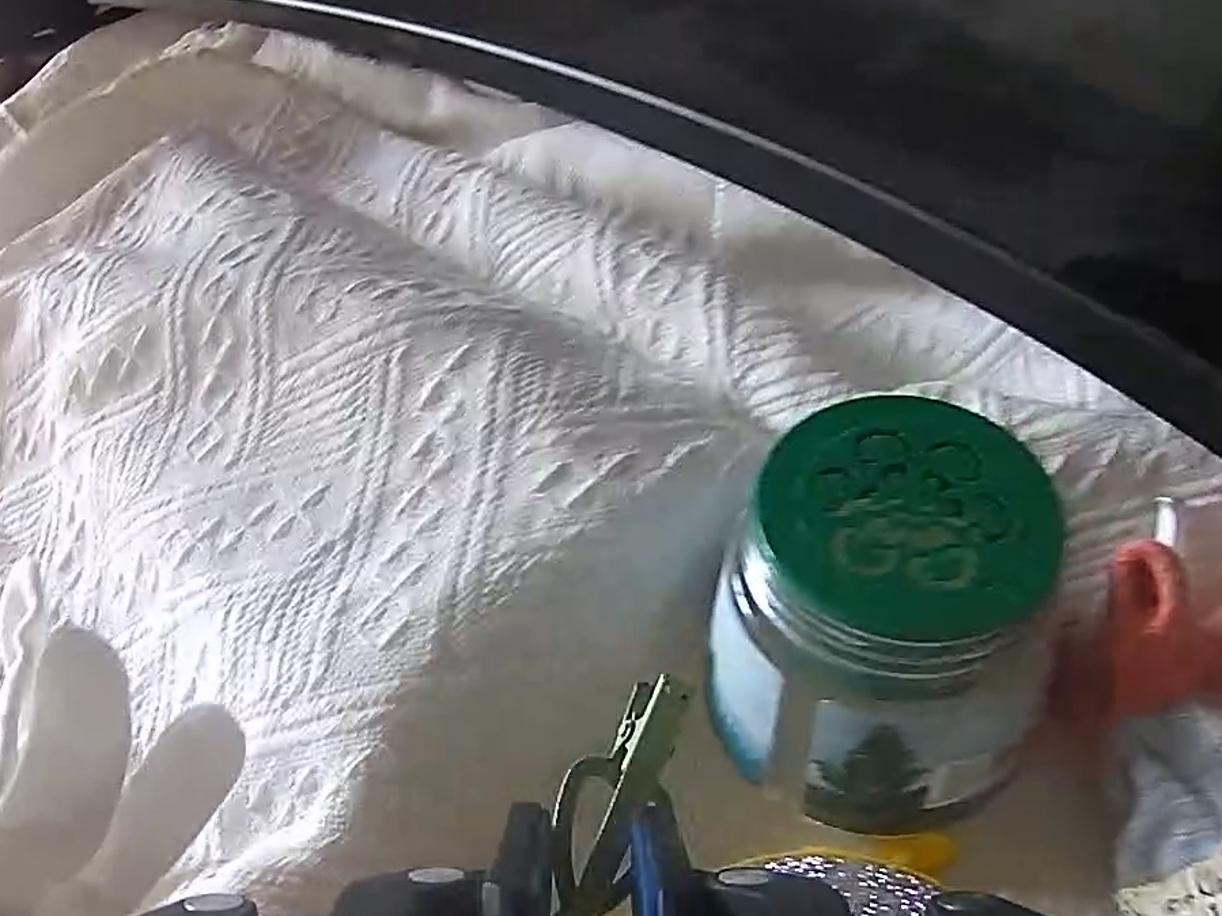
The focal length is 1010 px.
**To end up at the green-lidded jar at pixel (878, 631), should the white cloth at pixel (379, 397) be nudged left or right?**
right

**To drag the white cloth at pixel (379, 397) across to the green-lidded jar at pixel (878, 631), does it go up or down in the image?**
down

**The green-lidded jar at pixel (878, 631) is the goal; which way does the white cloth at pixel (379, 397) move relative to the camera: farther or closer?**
closer

